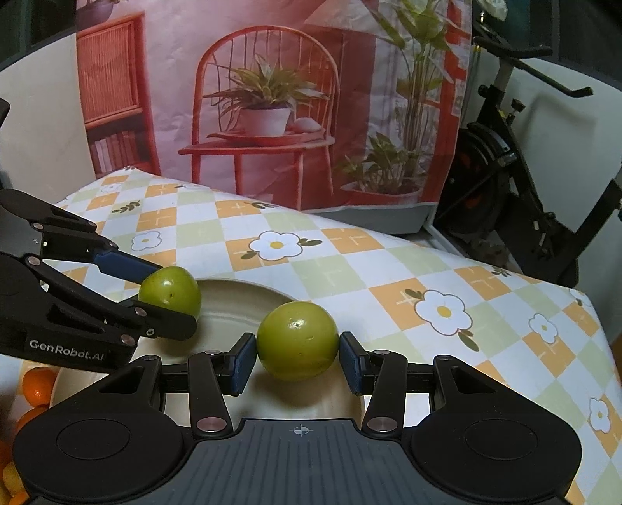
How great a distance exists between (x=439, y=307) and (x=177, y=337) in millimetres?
213

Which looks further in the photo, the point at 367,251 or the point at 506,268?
the point at 506,268

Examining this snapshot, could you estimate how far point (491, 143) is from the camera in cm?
81.7

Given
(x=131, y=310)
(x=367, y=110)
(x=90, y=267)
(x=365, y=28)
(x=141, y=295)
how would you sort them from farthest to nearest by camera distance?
(x=367, y=110), (x=365, y=28), (x=90, y=267), (x=141, y=295), (x=131, y=310)

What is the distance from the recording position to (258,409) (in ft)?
0.527

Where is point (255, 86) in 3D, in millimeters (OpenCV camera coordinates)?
(-114, -501, 666)

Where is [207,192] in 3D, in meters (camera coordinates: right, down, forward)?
(-0.140, -0.122, 0.423)

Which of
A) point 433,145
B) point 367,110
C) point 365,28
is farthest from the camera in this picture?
point 433,145

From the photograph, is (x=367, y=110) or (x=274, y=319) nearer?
(x=274, y=319)

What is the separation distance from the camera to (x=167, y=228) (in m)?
0.329

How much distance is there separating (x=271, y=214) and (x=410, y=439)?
0.333 meters

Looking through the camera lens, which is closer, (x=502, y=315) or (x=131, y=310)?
(x=131, y=310)

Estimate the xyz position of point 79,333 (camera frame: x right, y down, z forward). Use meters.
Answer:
(-0.084, 0.024, 0.086)

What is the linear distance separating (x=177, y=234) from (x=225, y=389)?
0.264 meters

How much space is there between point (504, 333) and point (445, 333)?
65 mm

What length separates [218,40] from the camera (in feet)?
1.810

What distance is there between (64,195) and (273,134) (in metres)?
0.917

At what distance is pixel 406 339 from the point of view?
211 millimetres

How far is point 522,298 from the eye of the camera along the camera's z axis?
0.247 meters

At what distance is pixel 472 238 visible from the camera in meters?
1.053

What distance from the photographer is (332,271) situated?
10.84 inches

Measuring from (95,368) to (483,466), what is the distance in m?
0.133

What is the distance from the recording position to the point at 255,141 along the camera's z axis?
0.769 meters
